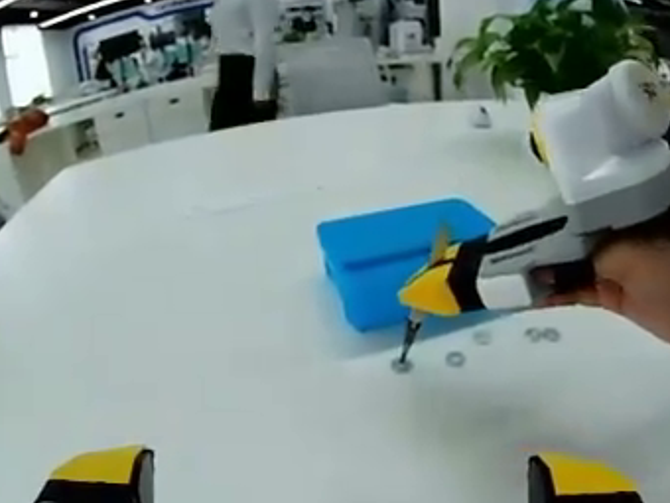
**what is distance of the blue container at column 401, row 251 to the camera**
44.7 cm.

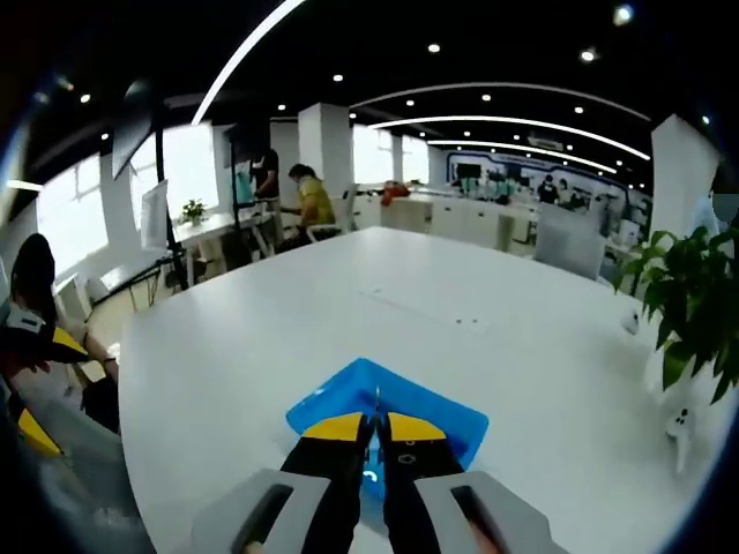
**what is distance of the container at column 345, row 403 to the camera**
27.3 cm.

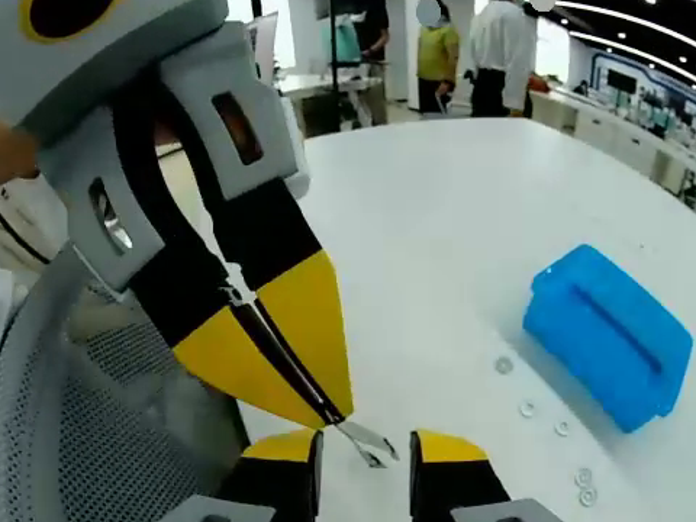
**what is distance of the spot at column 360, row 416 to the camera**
19.9 cm.

